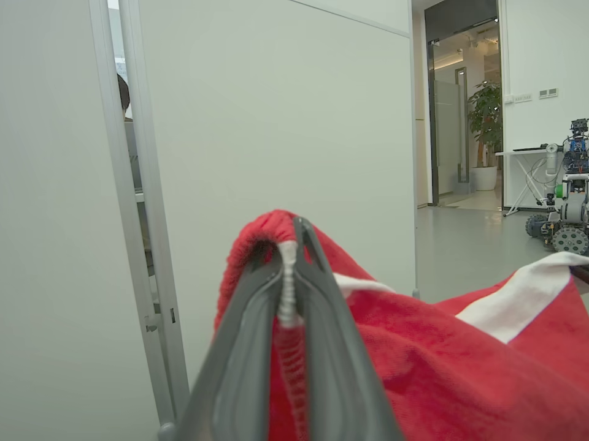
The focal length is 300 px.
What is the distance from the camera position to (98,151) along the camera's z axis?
55.3cm

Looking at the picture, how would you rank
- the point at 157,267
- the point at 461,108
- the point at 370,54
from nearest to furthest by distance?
1. the point at 157,267
2. the point at 370,54
3. the point at 461,108

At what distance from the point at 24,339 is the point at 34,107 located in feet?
1.367

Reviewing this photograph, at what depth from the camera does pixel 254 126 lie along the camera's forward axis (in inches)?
30.34

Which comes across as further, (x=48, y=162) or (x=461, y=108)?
(x=461, y=108)

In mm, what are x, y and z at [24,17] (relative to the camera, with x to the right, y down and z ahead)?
(-474, -358, 462)

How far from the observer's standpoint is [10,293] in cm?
48.2

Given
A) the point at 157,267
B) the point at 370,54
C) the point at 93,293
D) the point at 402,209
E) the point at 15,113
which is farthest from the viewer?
the point at 402,209

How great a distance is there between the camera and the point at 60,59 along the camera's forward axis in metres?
0.502

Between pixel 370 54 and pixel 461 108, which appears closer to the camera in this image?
pixel 370 54

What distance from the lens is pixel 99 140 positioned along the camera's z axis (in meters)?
0.552

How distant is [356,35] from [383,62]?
0.157 metres

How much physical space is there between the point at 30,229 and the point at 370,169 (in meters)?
0.947

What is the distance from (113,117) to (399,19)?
1062 mm

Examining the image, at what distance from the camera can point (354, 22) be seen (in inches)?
38.45

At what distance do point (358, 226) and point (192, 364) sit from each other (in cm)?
65.2

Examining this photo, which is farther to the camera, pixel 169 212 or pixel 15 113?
pixel 169 212

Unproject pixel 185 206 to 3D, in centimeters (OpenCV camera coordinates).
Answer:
(-24.9, -3.4, 67.3)

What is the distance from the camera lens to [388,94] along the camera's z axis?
3.612 feet

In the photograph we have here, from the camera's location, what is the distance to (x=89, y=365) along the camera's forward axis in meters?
0.566

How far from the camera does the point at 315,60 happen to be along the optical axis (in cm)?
88.3

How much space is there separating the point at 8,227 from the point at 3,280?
0.093 meters

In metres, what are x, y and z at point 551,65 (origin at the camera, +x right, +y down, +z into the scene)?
(2.768, -1.669, 3.164)
